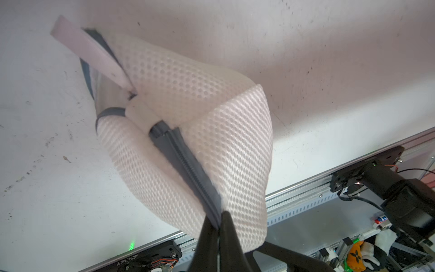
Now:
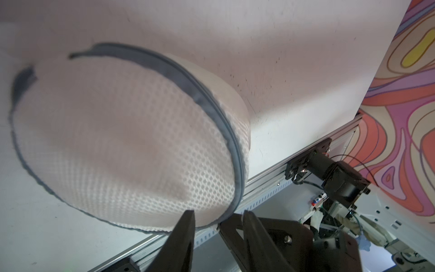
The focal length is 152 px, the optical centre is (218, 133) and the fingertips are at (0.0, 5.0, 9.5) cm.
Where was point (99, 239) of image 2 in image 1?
[150, 224]
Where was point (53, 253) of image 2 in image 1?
[123, 228]
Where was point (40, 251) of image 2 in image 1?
[116, 225]
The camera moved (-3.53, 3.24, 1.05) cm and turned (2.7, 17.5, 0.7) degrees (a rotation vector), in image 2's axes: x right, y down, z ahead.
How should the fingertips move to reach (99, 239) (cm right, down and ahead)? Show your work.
Match in image 1: (150, 224)
Lens distortion: small, but non-square pixels can throw off triangulation
Estimated depth ~ 22.1 cm
Right of the camera ~ -17.4 cm
Down from the camera ~ 14.4 cm
Offset = (right, down, depth) - fingertips = (-17.4, 14.4, 22.1) - (0.0, 5.0, 9.5) = (-17.4, 9.4, 12.6) cm
Between the fingers? no
